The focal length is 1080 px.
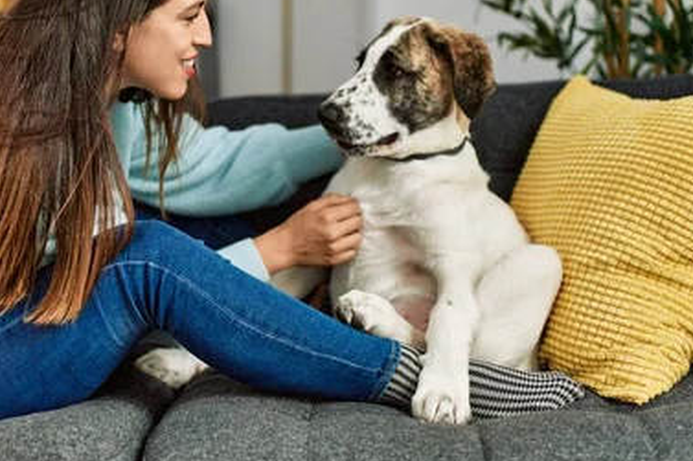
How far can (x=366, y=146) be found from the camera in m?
1.90

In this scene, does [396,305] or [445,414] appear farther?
[396,305]

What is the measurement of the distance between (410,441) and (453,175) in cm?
64

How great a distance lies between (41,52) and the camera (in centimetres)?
160

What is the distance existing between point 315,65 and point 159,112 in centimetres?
313

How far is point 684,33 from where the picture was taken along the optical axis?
2.77 m

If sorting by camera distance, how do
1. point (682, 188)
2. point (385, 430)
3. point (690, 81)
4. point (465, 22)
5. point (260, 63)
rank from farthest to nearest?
1. point (260, 63)
2. point (465, 22)
3. point (690, 81)
4. point (682, 188)
5. point (385, 430)

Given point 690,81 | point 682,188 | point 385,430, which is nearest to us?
point 385,430

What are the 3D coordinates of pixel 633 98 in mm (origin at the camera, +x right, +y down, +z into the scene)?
(598, -277, 2275)

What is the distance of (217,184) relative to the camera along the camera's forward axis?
7.14 ft

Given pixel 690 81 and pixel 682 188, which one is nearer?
pixel 682 188

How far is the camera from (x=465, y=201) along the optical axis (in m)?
1.98

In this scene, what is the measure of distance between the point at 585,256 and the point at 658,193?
0.54 ft

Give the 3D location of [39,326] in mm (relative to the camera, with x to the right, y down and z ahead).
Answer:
(-453, 141, 1574)

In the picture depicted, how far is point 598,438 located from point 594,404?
0.24 metres

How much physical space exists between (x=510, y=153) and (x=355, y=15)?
281 centimetres

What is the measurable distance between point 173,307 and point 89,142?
28cm

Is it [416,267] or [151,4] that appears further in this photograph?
[416,267]

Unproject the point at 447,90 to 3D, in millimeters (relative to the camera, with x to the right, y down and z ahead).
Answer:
(181, -251, 1936)

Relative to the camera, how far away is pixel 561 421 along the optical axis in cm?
154

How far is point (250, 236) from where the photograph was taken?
2.25 meters

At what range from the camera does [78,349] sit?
1.58 metres

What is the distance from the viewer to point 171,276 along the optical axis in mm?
1571
